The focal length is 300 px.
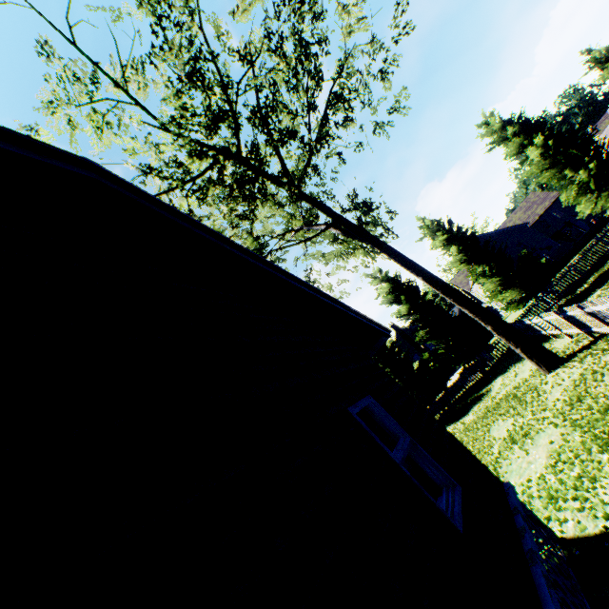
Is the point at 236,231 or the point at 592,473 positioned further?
the point at 236,231

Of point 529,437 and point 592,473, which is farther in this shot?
point 529,437

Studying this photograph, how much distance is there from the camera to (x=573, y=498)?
212 inches

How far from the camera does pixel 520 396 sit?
11.9 m

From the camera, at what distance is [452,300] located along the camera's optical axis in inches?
520

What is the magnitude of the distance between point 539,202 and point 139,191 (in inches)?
2676

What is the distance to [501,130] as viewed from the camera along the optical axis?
2566 cm

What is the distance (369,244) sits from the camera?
14.8 m

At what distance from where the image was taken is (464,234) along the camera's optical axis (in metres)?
26.2

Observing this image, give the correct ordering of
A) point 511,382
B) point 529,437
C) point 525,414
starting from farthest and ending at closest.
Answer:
point 511,382 → point 525,414 → point 529,437

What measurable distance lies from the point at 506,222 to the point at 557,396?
59716 millimetres

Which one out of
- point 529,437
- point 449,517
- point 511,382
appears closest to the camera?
point 449,517

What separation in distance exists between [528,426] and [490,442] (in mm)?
1748

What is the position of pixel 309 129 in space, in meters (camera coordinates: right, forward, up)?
(0.23, 13.16, 7.55)

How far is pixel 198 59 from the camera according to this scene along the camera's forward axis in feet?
38.7

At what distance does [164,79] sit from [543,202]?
61.9m

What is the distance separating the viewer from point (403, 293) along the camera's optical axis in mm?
25500

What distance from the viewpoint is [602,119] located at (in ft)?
182

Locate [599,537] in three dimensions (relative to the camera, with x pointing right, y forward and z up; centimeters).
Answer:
(424, 438, -335)

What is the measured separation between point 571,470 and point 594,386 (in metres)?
3.03

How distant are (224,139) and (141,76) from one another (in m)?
4.61

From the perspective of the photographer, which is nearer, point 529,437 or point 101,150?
point 529,437

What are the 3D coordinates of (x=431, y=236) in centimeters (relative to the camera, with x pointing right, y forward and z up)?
(1164, 2791, 624)
